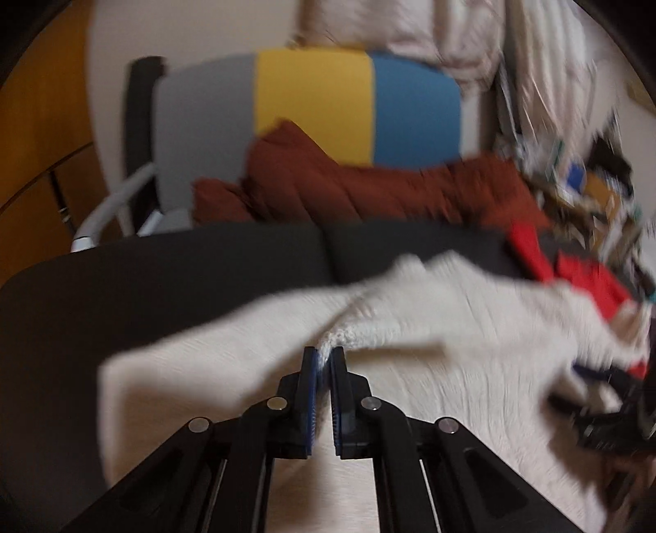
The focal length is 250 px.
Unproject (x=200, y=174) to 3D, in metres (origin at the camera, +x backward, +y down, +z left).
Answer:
(-0.715, -0.373, 0.412)

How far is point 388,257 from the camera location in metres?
0.293

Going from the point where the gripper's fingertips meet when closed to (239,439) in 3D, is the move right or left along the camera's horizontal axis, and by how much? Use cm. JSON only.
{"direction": "left", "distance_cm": 2.3}

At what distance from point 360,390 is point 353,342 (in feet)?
0.274

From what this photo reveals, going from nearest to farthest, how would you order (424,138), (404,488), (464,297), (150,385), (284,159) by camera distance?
(404,488)
(150,385)
(464,297)
(284,159)
(424,138)

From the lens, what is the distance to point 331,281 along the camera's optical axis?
0.260 meters

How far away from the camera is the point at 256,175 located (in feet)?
1.726

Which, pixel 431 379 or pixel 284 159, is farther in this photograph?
pixel 284 159

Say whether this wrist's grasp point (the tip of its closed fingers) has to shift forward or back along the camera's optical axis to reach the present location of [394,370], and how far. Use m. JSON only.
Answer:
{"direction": "forward", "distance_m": 0.039}

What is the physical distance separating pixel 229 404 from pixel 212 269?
166 millimetres

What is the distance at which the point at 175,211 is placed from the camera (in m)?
0.778

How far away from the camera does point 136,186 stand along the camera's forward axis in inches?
22.12

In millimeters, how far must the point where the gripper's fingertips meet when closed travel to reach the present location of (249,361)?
63

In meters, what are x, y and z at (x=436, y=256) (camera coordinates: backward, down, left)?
(-0.303, -0.039, -0.147)

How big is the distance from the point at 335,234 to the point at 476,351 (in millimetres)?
219

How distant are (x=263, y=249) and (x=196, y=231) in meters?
0.113

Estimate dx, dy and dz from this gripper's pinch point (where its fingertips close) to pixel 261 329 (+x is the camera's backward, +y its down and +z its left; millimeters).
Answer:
(-51, -2, 46)

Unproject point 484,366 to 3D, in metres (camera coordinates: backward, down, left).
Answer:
(-0.173, 0.068, -0.136)

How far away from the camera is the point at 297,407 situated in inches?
3.00

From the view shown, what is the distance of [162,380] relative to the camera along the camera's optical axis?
0.151 metres

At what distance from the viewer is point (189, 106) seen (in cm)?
58.3

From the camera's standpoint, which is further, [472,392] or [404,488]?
[472,392]

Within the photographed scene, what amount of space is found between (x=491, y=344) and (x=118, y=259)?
46.8cm

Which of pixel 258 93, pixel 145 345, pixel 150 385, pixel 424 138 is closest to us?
pixel 150 385

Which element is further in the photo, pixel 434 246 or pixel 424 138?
pixel 424 138

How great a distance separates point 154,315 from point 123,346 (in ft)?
0.156

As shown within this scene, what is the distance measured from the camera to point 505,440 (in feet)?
0.430
